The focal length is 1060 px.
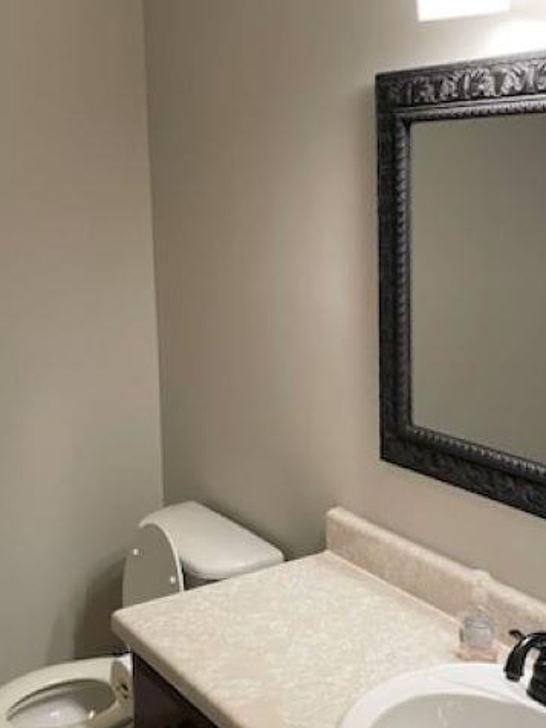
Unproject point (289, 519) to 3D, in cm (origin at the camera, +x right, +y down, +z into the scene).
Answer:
(4, 37, 253)

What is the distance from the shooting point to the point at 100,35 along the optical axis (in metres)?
2.86

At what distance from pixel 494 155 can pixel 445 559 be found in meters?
0.77

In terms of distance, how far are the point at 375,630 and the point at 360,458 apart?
17.1 inches

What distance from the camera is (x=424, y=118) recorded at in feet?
6.29

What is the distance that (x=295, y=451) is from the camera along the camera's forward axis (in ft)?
8.13

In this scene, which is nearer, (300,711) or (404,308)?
(300,711)

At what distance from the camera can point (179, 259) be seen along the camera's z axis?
289cm

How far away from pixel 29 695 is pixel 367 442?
1.08m

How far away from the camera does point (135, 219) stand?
2.99 metres

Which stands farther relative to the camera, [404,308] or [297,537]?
[297,537]

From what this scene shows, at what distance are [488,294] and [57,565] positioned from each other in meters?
1.67

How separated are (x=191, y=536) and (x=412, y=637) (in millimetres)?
815

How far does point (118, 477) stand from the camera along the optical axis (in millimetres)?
3071

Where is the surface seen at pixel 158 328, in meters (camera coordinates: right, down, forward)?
(-0.33, -0.10, 3.05)

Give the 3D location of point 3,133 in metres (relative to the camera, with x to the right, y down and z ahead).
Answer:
(-0.70, -0.60, 2.76)

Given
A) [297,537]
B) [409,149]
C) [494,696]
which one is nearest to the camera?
[494,696]

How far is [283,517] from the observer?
255 centimetres

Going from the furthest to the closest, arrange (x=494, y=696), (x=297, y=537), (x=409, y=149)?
(x=297, y=537), (x=409, y=149), (x=494, y=696)

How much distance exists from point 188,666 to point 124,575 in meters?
1.06

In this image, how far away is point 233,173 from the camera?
258 cm

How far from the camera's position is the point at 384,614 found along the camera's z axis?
6.59 feet

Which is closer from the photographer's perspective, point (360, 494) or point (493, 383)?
point (493, 383)
